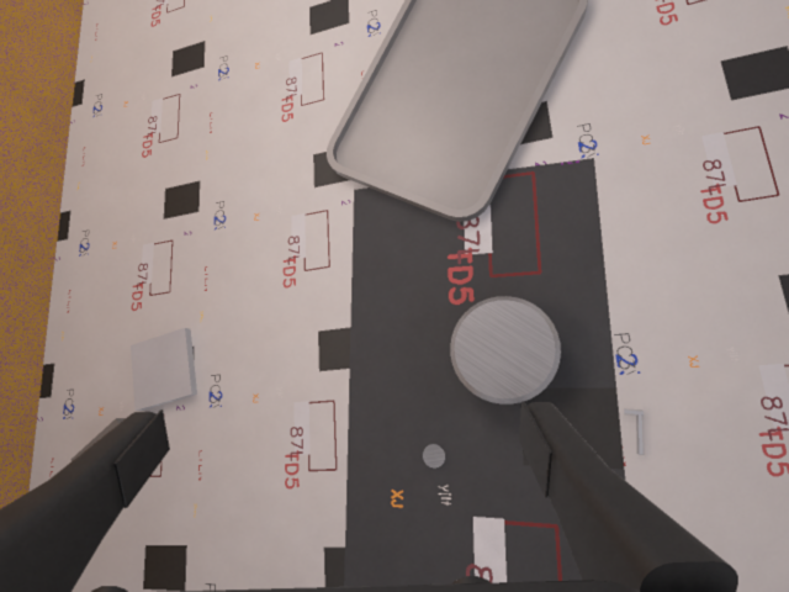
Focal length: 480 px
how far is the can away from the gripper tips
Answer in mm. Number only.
292
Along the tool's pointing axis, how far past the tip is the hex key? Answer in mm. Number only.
229
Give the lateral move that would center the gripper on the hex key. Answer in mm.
199 to the right
